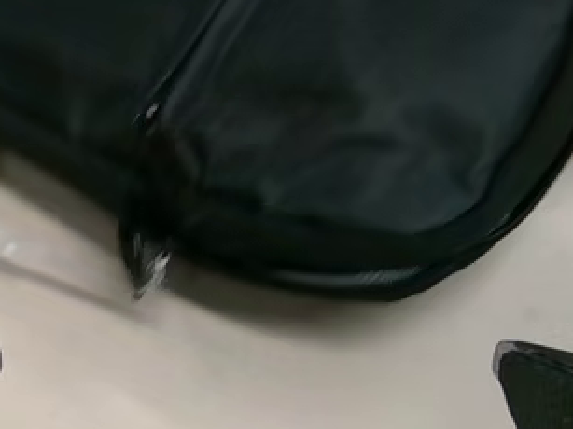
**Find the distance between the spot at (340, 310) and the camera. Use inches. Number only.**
8

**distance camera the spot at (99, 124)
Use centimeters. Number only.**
20

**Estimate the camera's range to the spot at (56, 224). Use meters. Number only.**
0.22

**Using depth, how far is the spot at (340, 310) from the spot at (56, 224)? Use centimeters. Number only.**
9

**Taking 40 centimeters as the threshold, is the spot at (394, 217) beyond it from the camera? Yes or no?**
No

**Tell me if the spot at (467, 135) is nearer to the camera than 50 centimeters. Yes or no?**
Yes

